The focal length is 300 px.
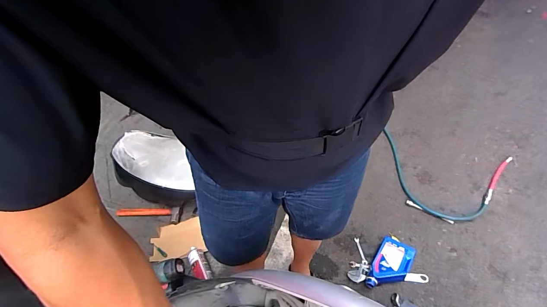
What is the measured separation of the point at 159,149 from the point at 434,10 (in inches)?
49.93

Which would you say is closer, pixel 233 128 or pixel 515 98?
pixel 233 128

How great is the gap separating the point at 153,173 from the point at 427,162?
1.290 metres

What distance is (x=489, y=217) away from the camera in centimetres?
127.0

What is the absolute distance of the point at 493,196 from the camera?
1.327m

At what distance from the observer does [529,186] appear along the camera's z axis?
1.348 m

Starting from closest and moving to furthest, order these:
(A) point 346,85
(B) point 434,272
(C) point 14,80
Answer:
(C) point 14,80 → (A) point 346,85 → (B) point 434,272

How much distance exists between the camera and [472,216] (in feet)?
4.198

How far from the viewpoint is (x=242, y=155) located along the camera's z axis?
15.43 inches

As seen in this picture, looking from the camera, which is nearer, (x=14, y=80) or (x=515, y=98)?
(x=14, y=80)

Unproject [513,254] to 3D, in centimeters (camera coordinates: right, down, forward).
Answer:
(92.3, 38.9, 116.0)

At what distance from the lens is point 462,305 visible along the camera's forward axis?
1.066 m

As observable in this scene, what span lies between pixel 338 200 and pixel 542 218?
110.6 cm

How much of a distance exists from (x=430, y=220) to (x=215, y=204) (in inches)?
42.14

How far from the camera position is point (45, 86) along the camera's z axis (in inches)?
6.68

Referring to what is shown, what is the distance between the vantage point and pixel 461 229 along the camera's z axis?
4.107 feet

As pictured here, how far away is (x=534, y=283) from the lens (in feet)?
3.568

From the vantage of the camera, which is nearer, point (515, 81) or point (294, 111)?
point (294, 111)

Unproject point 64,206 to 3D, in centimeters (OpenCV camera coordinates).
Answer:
(-15.6, 3.9, 22.5)

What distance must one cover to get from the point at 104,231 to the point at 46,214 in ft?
0.185

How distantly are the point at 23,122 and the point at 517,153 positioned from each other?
1.850m

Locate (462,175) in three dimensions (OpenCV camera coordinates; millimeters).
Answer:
(903, 104, 1439)

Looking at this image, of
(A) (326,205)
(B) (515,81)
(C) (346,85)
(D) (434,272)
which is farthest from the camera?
(B) (515,81)
